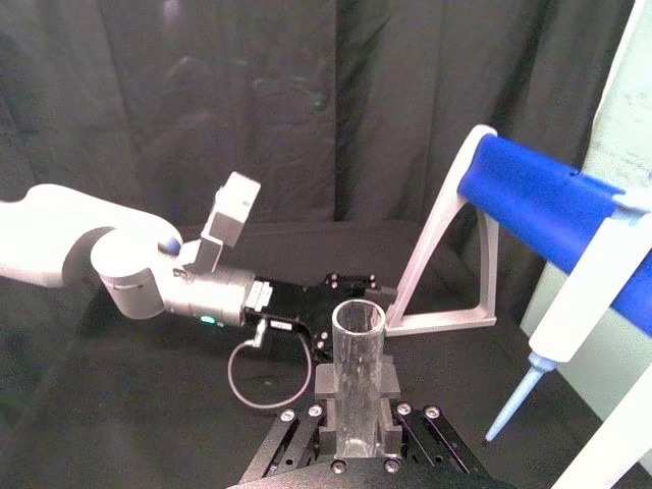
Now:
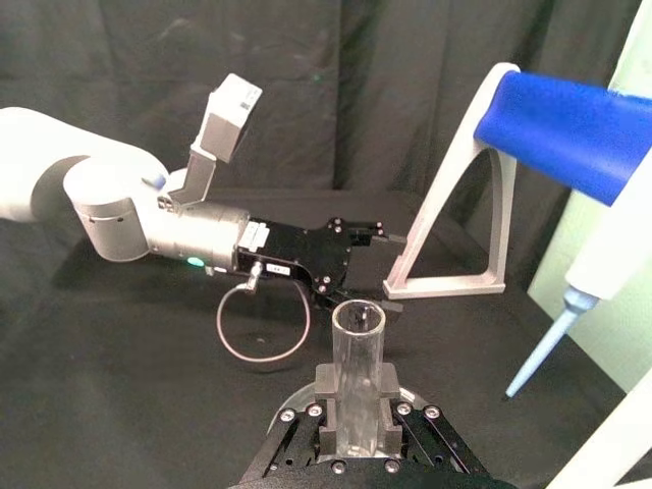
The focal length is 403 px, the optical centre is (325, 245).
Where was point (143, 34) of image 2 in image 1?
[152, 88]
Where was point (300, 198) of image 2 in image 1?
[303, 231]
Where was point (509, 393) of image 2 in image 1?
[489, 438]
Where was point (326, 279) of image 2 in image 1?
[324, 335]
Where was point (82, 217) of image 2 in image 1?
[106, 285]
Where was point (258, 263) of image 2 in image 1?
[263, 320]
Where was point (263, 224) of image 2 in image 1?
[266, 283]
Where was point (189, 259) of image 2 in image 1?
[202, 317]
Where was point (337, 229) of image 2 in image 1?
[333, 285]
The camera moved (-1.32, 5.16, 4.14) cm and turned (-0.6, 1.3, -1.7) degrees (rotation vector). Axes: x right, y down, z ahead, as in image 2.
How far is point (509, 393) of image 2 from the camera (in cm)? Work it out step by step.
Same point in image 1: (489, 438)
Lens distortion: small
With the camera's turn undone = (489, 438) rotated by (0.6, -1.3, 1.7) degrees = (472, 436)
Shift in y = 436 - 393 = 43 px
Pixels from centre = 436 - 245 = 191 px
Depth = (focal length · move down - pixels from centre · move ahead) / shift = (403 · 5.16 - 191 · 4.14) / 43 = (2079.48 - 790.74) / 43 = 1288.74 / 43 = 30.0 cm
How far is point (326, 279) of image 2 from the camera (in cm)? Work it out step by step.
Same point in image 1: (324, 335)
Lens distortion: small
With the camera's turn undone = (324, 335) rotated by (0.6, -1.3, 1.7) degrees = (312, 330)
Shift in y = 330 - 279 = 51 px
Pixels from centre = 330 - 245 = 85 px
Depth = (focal length · move down - pixels from centre · move ahead) / shift = (403 · 5.16 - 85 · 4.14) / 51 = (2079.48 - 351.9) / 51 = 1727.58 / 51 = 33.9 cm
